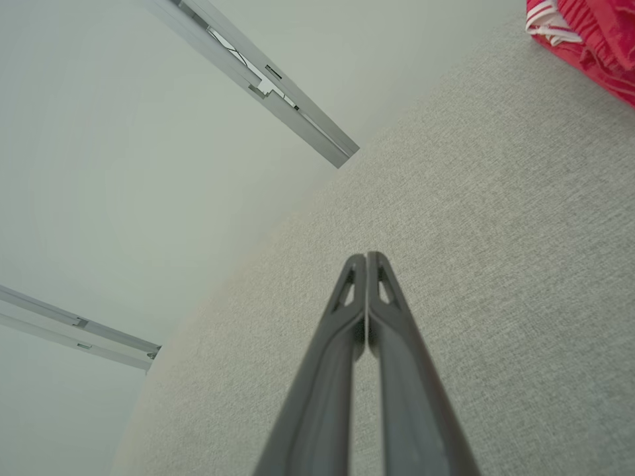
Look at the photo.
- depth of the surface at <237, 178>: 82 centimeters
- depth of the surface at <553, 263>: 15 centimeters
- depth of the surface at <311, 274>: 33 centimeters
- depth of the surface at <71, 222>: 92 centimeters
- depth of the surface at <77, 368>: 115 centimeters
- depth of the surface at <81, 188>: 85 centimeters
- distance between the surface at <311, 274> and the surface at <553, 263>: 22 centimeters
